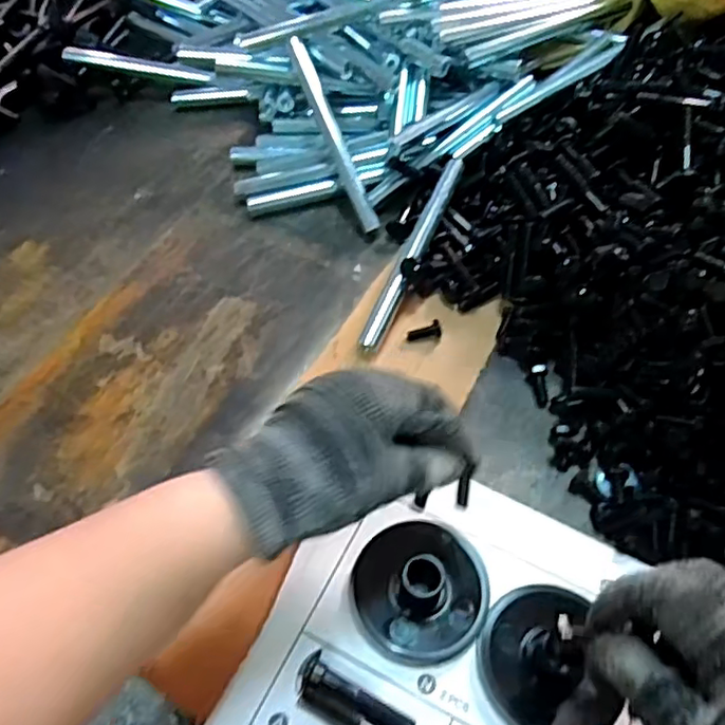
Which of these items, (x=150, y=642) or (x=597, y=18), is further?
(x=597, y=18)

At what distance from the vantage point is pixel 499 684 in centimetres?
31.7

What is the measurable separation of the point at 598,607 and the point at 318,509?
123mm

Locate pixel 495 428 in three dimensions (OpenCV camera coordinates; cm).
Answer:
(8.6, 4.3, 41.4)

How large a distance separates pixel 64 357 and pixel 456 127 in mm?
358

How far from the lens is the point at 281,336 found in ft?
1.526

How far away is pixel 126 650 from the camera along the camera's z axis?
0.240m

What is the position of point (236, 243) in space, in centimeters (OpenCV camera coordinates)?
(-10.2, -9.6, 51.8)

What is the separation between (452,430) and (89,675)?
0.177 m

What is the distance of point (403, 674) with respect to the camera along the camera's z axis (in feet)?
1.050

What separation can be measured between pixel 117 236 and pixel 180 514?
0.352 m

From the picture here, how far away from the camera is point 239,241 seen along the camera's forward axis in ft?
1.704

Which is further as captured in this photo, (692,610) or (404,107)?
(404,107)

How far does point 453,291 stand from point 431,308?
0.020 meters

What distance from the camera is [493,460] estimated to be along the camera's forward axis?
1.317 feet

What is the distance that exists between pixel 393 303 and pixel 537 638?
0.234 metres

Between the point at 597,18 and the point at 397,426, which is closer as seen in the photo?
the point at 397,426

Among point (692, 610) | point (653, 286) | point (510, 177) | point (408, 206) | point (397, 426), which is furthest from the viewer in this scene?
point (408, 206)

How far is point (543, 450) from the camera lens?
15.86 inches

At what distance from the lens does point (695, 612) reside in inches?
9.19

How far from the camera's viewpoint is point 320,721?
1.011ft

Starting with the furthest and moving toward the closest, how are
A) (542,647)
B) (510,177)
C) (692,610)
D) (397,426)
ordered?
1. (510,177)
2. (542,647)
3. (397,426)
4. (692,610)

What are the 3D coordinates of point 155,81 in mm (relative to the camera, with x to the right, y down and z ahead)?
(-216, -294, 670)
